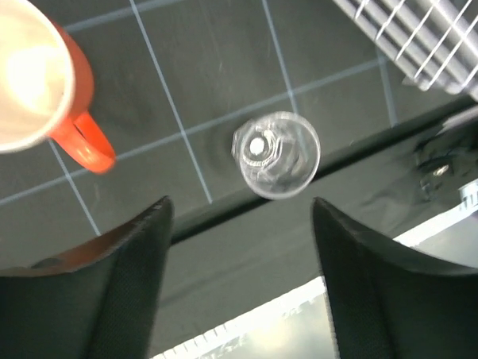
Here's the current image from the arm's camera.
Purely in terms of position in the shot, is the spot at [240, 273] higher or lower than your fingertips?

lower

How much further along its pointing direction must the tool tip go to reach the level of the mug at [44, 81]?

0.129 metres

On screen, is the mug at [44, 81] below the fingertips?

no

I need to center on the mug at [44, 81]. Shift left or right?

left

